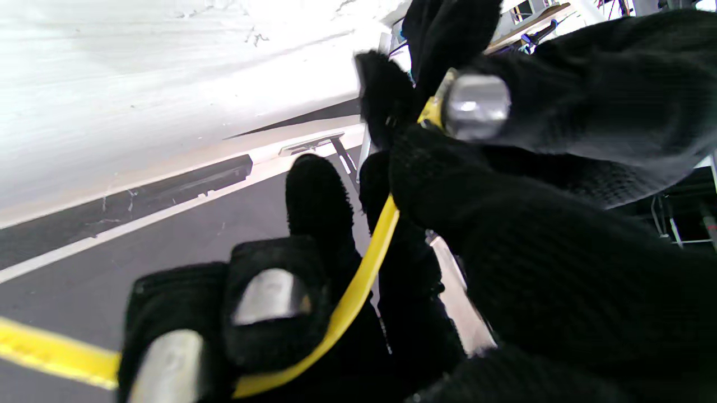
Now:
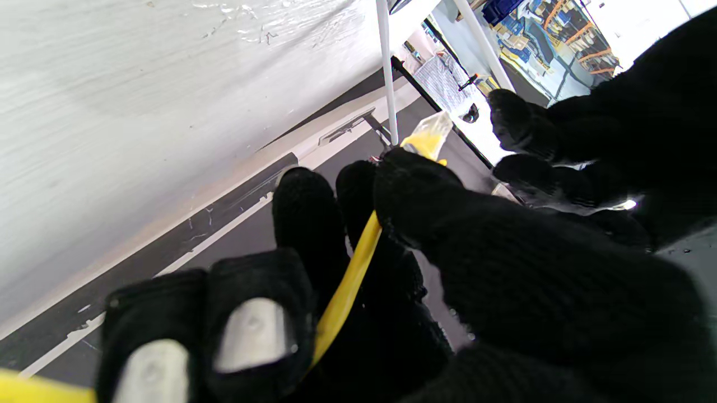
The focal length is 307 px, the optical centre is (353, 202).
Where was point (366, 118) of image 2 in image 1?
[333, 141]
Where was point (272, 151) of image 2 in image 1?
[225, 148]
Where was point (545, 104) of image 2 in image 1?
hidden
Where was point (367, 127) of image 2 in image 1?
[332, 151]
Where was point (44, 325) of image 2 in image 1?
out of view
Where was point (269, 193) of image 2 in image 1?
[210, 192]
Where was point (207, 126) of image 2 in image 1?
[155, 109]
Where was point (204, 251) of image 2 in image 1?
[114, 239]
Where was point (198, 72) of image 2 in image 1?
[159, 52]
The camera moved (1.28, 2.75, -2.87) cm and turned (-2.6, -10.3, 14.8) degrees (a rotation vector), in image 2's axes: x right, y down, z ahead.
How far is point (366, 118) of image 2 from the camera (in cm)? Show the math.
Match in image 1: (333, 141)
Lens distortion: small
Corrected for the turn = (333, 141) rotated by (2.6, 10.3, -14.8) degrees = (371, 127)
Shift in y = 127 - 118 = 9 px, too small to triangulate
Depth ≈ 86.7 cm
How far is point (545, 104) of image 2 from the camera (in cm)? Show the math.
Match in image 1: hidden, so can't triangulate
Depth ≈ 184.4 cm
